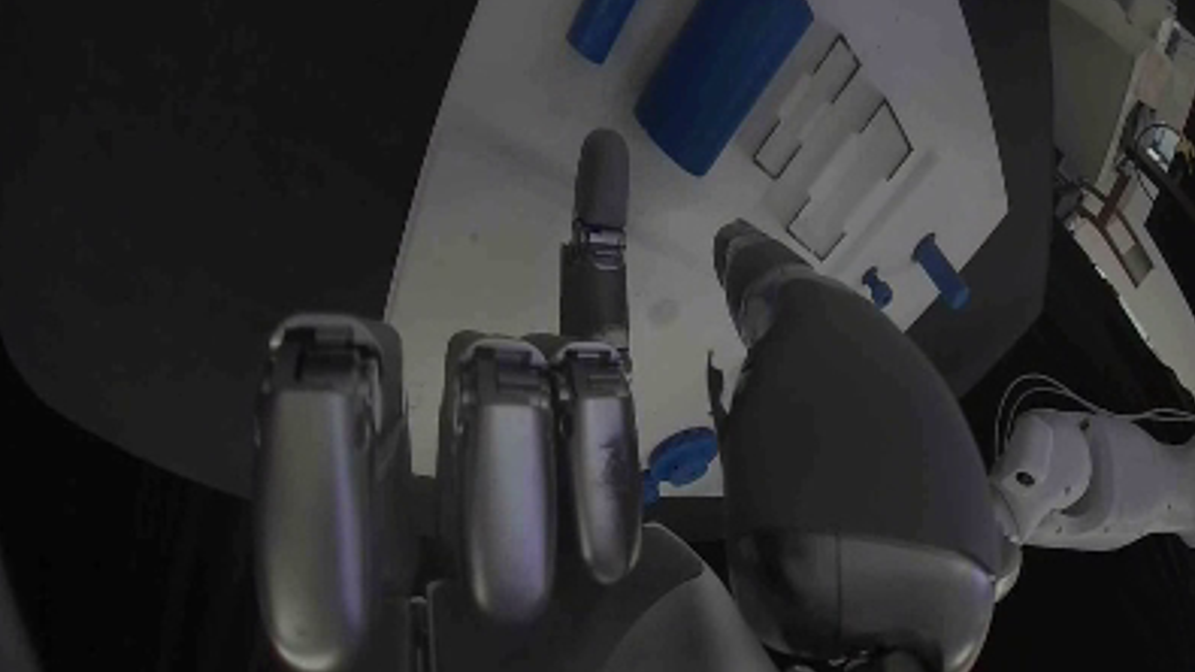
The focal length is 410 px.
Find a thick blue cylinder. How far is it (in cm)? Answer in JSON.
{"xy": [751, 16], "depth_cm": 11.3}
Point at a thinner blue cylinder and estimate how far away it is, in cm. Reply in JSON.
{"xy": [930, 252], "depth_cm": 23.2}
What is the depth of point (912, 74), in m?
0.166
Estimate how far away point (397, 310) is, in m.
0.161
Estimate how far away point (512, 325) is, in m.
0.184
